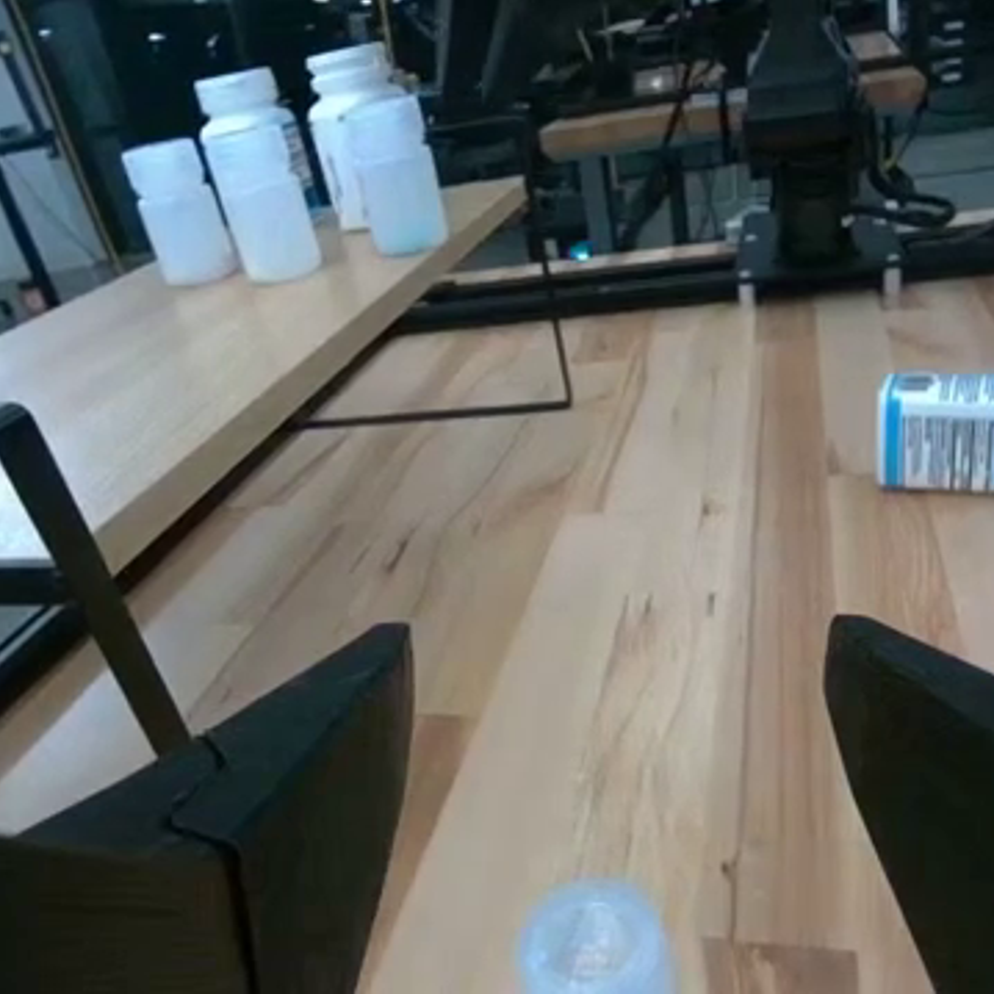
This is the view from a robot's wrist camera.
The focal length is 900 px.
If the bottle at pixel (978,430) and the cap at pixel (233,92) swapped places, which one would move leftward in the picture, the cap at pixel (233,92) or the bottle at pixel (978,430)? the bottle
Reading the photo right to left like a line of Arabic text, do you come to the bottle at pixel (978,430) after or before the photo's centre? before
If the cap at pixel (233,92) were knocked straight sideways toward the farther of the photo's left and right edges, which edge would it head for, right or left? right
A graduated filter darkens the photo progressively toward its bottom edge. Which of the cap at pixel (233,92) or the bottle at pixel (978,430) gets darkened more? the bottle
